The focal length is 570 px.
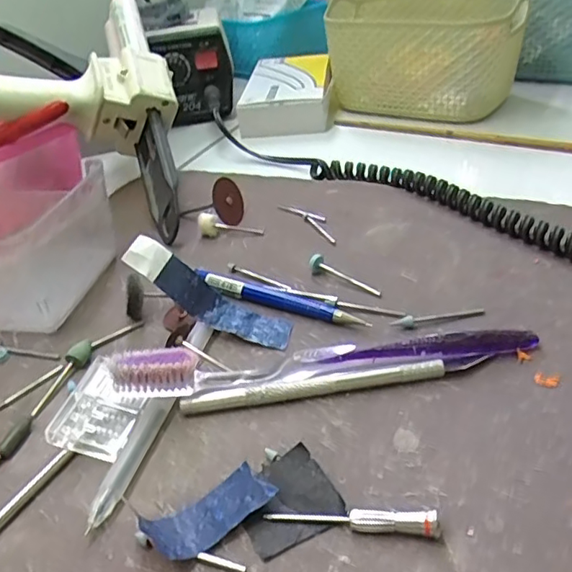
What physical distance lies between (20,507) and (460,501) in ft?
0.539

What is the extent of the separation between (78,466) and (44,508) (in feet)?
0.066

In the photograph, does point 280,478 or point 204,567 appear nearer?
point 204,567

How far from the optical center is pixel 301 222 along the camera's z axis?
37.8cm

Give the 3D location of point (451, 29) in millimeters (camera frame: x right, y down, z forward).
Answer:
(127, -197, 439)

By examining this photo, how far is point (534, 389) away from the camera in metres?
0.241

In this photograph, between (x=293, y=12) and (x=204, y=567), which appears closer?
(x=204, y=567)

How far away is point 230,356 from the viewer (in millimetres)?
278

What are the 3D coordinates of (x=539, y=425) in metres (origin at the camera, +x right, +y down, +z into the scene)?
(0.100, 0.055, 0.226)

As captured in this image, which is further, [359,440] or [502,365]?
[502,365]

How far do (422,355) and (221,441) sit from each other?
9.5cm

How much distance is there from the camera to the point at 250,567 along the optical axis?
19.0 centimetres

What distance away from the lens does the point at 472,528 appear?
193 mm

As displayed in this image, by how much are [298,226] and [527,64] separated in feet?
1.114

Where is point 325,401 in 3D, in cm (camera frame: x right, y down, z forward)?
(1.7, 5.0, 24.7)

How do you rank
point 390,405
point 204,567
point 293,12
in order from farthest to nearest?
point 293,12, point 390,405, point 204,567

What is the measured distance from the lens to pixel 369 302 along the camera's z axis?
0.300 m

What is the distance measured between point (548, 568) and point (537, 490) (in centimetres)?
2.8

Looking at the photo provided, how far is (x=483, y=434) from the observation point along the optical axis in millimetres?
225

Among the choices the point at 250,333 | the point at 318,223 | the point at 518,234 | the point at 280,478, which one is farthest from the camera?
the point at 318,223

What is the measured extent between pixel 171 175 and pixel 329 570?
0.261m

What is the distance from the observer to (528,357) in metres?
0.256

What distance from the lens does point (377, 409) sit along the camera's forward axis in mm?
242
